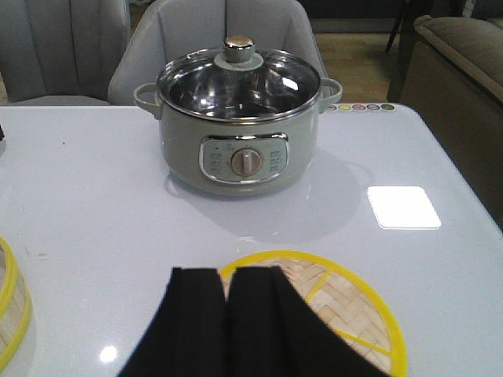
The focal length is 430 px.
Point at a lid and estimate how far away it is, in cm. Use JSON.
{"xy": [237, 82], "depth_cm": 59.2}
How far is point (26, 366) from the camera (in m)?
0.436
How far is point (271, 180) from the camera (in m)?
0.596
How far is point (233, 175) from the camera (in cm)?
57.6
